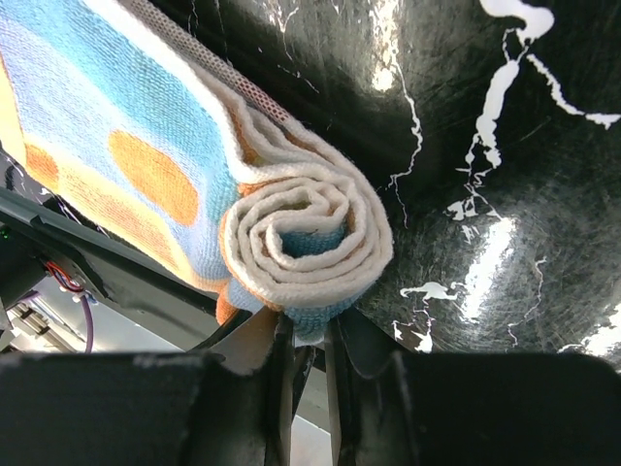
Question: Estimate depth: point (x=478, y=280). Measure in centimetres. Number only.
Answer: 12.5

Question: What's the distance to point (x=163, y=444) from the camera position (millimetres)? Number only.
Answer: 30

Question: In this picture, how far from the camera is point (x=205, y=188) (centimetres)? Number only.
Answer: 13.4

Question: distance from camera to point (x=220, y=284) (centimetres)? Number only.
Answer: 17.6

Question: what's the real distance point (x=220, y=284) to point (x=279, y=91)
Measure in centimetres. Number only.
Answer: 9.6

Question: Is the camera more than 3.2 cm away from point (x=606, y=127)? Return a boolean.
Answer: True

